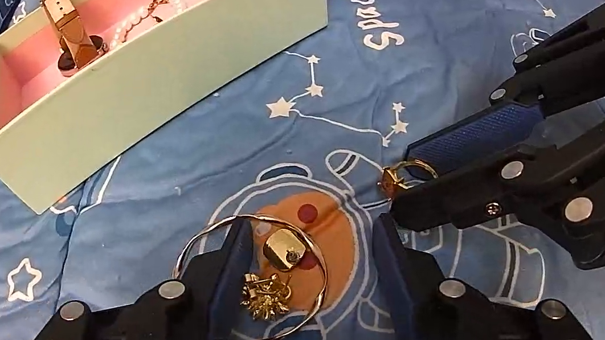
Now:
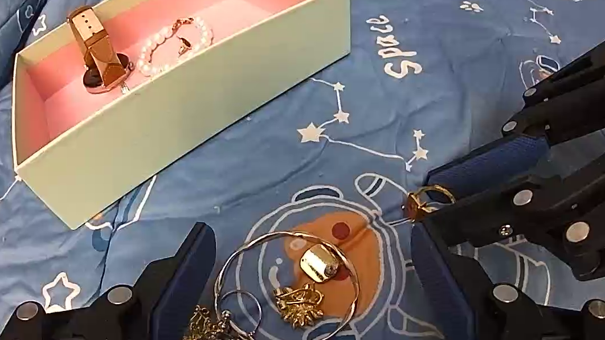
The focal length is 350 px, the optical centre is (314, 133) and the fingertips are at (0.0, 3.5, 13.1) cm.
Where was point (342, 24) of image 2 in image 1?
out of view
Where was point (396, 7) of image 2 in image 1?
out of view
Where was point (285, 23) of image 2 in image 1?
out of view
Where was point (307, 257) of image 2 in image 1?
[271, 243]
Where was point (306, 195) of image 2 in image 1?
[272, 174]
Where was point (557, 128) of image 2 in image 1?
[551, 96]
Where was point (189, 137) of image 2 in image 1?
[155, 115]
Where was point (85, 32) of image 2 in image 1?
[56, 14]
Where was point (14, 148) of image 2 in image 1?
out of view
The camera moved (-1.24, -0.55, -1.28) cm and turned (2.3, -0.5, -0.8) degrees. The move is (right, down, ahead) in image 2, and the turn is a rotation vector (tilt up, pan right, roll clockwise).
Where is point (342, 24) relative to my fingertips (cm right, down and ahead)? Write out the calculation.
Same point in image 1: out of view, so can't triangulate
Estimated depth ~ 20.4 cm
Right of the camera ~ 1.7 cm
Down from the camera ~ -6.6 cm
Offset = (right, down, depth) - fingertips = (1.7, -6.6, 20.4) - (0.0, 3.5, 13.1) = (1.7, -10.1, 7.3) cm
If I closed now, would that point be between the fingertips? no
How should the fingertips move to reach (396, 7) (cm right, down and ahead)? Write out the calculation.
Same point in image 1: out of view, so can't triangulate
Estimated depth ~ 26.5 cm
Right of the camera ~ 6.6 cm
Down from the camera ~ -10.2 cm
Offset = (right, down, depth) - fingertips = (6.6, -10.2, 26.5) - (0.0, 3.5, 13.1) = (6.6, -13.7, 13.4) cm
If I closed now, would that point be between the fingertips? no
